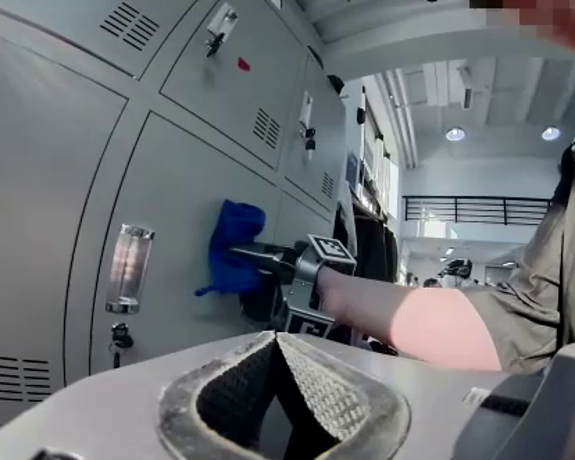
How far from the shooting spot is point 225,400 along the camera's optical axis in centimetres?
6.7

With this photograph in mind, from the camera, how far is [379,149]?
4.38 meters

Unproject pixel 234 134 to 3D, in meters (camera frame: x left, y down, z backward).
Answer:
(0.091, -0.166, -0.337)

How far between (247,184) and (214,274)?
0.17 meters

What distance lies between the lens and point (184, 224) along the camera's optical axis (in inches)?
10.73

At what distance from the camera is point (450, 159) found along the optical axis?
4.61 meters

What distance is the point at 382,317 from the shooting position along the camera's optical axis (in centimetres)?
24.3

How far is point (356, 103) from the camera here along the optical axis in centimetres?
231.5

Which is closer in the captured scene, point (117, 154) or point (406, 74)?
point (117, 154)

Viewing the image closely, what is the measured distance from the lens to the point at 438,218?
473.3 centimetres

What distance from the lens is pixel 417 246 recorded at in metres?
5.03

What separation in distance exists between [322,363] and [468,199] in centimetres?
625.3

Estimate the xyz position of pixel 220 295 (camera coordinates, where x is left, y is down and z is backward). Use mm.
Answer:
(111, 109, -327)

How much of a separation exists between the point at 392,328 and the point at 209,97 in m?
0.42

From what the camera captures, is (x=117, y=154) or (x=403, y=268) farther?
(x=403, y=268)

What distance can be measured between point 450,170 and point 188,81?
630.3 cm

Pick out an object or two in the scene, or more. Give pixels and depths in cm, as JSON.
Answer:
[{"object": "cloth", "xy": [232, 274], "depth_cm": 27.9}]

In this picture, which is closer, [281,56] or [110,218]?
[110,218]
